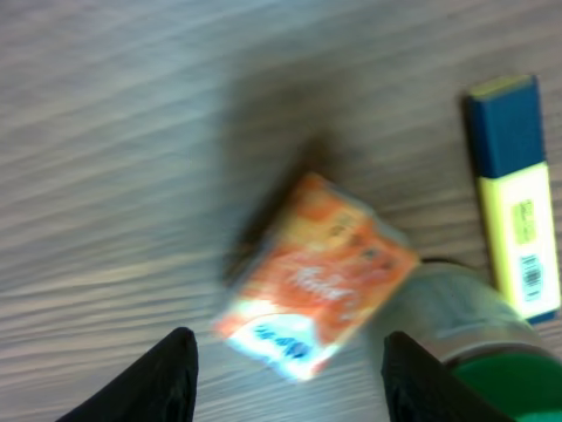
Input: Find the true width of the orange pack located at (335, 259). [millimeters] A rough figure will do.
Output: 50
Input: What's the real length of the orange pack located at (335, 259), longest dimension (millimeters)? A rough figure will do.
Output: 74
Input: If I'm looking through this camera, how far away is the green-lidded jar located at (446, 308) (millimeters)? A rough figure will do.
Output: 151
Input: Which is closer to the camera if you compare the orange pack located at (335, 259) and the green lid located at (522, 381)?
Output: green lid
